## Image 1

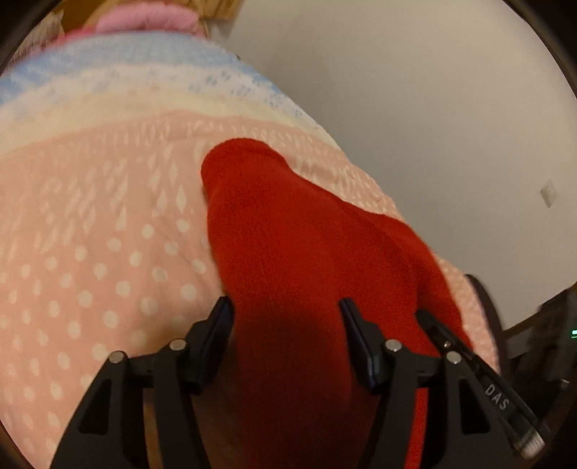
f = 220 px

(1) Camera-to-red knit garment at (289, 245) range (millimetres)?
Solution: Approximately 114 mm
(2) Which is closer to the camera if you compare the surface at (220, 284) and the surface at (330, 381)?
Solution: The surface at (330, 381)
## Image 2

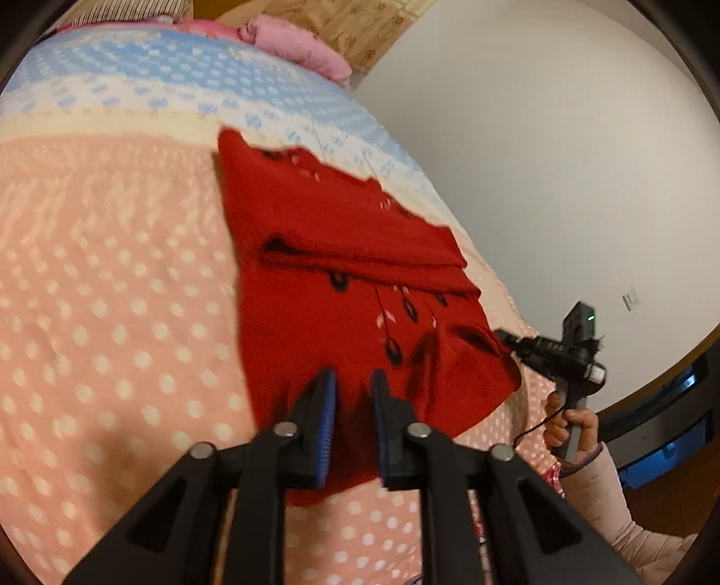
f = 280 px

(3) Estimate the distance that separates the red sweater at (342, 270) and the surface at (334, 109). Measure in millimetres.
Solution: Approximately 585 mm
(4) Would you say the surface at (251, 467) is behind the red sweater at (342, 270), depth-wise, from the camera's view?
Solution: No
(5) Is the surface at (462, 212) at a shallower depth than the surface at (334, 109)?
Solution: No
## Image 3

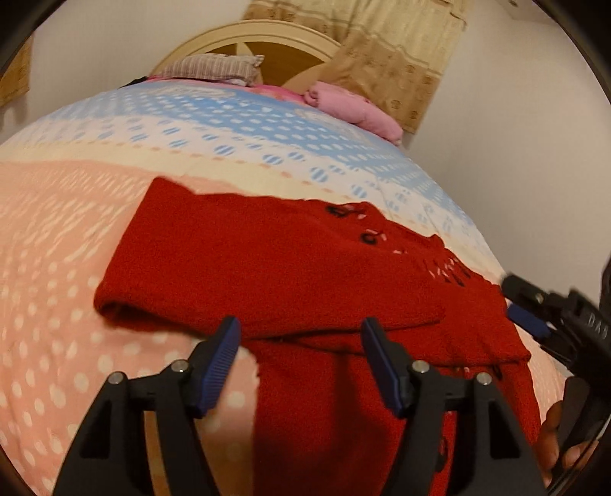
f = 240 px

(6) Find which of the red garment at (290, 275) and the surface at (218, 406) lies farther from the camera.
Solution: The red garment at (290, 275)
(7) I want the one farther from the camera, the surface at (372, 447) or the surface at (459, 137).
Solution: The surface at (459, 137)
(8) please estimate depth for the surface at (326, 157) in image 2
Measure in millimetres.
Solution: Approximately 347 mm
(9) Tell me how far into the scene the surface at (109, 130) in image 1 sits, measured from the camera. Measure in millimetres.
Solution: Approximately 135 mm
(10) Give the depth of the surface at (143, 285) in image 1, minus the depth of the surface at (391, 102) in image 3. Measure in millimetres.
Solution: -1104 mm
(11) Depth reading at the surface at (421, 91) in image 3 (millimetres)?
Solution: Approximately 1131 mm
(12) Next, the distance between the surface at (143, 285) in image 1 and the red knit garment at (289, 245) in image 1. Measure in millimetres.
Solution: Approximately 79 mm
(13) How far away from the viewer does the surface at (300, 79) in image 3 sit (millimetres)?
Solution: Approximately 1133 mm
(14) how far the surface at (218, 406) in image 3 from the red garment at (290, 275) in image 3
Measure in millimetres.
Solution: Approximately 83 mm
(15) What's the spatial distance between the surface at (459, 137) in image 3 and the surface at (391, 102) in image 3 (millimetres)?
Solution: Approximately 694 mm
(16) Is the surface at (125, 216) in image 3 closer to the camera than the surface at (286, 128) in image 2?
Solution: Yes
